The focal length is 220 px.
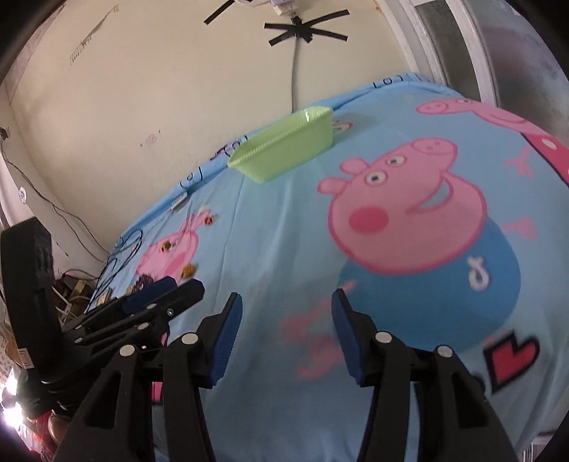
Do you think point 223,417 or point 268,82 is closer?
point 223,417

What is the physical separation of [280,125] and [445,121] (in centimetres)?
30.4

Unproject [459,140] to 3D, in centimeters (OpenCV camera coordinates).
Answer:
(18.8, -11.1, 16.1)

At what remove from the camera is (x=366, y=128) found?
0.286 metres

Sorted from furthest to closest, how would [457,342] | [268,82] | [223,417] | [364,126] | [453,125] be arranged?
[268,82]
[364,126]
[453,125]
[223,417]
[457,342]

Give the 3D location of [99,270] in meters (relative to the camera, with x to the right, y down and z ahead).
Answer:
(-0.796, 0.116, 0.672)

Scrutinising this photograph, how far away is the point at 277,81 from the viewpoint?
433 millimetres

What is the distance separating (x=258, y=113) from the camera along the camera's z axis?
48.4 centimetres

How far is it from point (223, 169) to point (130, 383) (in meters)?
0.551

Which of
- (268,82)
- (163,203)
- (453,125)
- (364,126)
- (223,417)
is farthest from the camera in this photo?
(163,203)

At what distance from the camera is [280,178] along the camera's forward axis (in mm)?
301

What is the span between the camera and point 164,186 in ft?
1.924

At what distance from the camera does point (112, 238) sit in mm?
687

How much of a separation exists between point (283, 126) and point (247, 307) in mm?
363

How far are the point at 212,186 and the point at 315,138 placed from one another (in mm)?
298

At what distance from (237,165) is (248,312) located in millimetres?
208

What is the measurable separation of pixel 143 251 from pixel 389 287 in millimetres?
523

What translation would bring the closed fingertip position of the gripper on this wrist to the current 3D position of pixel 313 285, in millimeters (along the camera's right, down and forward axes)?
(18, -7, 21)

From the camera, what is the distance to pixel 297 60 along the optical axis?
1.307 feet

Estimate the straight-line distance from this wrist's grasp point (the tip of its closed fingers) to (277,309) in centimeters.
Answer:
2.5

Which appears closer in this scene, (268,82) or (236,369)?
(236,369)

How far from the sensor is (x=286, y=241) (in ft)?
0.638

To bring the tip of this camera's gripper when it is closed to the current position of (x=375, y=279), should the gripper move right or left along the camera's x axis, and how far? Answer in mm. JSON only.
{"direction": "right", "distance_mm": 55}

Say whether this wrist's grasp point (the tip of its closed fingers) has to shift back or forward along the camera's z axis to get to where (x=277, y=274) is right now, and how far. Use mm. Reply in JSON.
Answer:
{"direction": "forward", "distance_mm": 43}

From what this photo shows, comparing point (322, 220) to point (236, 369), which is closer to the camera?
point (236, 369)

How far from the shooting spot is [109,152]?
0.484 meters

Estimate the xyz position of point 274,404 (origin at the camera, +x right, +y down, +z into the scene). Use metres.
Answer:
(-0.007, 0.096, 0.104)
